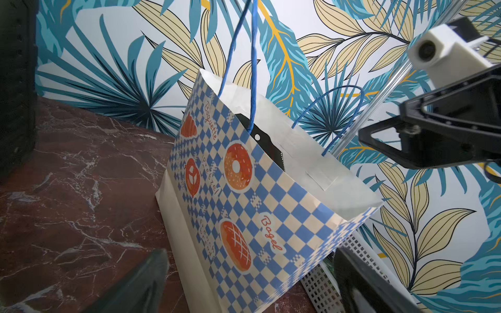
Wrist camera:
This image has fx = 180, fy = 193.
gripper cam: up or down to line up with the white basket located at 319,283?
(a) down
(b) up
(a)
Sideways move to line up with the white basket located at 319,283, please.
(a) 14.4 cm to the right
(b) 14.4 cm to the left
(a)
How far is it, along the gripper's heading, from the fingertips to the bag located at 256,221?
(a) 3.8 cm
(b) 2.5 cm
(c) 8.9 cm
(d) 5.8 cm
(d)
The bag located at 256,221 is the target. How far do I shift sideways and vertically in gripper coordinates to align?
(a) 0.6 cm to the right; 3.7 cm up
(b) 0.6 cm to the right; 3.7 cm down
(b)
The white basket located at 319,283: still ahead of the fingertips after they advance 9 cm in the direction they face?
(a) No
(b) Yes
(b)
